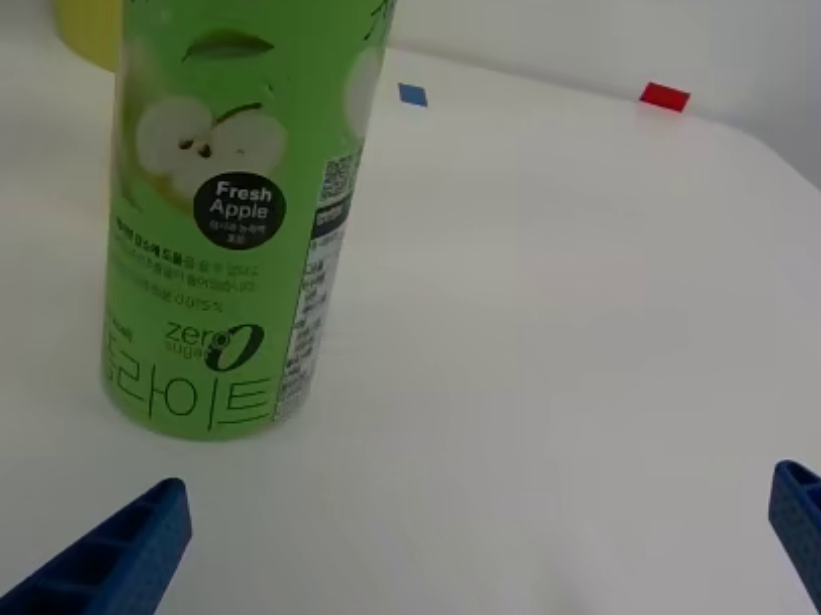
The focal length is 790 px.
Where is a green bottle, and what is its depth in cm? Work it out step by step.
Position in the image: (253, 83)
Edges: (124, 17), (387, 36)
Size in pixels = √((387 − 124)² + (36 − 17)²) = 264 px
Actual size ≈ 6.0 cm
Depth = focal length × actual size / size in pixels = 790 × 6.0 / 264 = 18.0 cm
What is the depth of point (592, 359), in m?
0.328
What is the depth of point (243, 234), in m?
0.194
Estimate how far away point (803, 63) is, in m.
0.696
